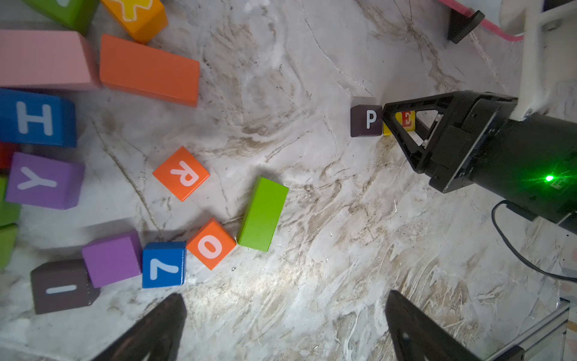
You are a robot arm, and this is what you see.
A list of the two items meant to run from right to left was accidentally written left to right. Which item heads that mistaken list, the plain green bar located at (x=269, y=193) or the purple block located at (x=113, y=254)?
The purple block.

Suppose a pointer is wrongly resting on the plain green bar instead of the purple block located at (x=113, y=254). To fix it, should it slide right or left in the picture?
Left.

